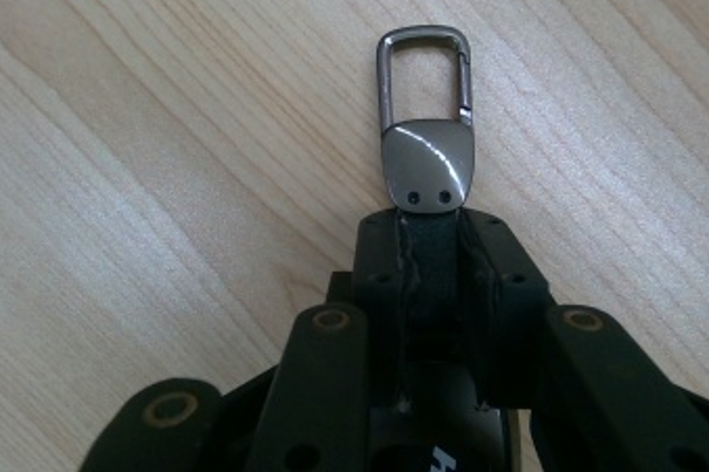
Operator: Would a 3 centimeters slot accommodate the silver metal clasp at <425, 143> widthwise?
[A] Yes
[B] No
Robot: [A]
